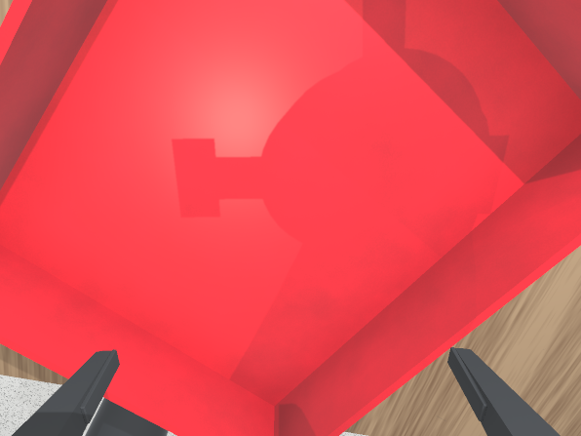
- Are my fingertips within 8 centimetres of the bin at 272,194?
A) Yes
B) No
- B) No
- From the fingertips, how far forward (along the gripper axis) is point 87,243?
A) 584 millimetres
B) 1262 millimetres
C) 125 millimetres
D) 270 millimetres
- C) 125 millimetres
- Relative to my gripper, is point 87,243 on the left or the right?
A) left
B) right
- A) left
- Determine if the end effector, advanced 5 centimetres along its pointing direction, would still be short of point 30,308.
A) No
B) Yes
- B) Yes
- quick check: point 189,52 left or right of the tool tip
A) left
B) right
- A) left
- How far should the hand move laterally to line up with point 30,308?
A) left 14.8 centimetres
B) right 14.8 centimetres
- A) left 14.8 centimetres
